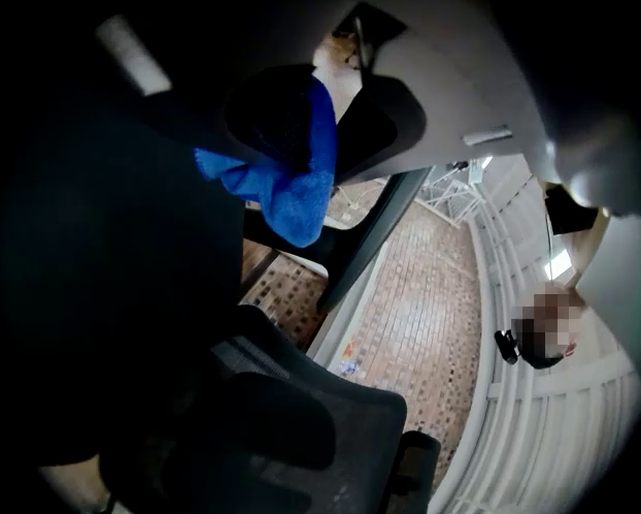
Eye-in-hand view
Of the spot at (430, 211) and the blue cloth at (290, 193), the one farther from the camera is the spot at (430, 211).
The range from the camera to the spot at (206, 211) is 0.15 meters.
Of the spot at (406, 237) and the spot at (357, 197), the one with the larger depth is the spot at (357, 197).
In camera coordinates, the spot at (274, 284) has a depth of 1.18 meters.
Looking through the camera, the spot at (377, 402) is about 0.29 meters away.
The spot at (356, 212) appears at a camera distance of 1.79 meters.
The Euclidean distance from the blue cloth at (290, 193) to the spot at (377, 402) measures 0.48 meters.
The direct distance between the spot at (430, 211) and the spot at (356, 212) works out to 1.44 meters.
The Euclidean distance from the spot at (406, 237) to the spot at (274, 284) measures 1.55 meters.
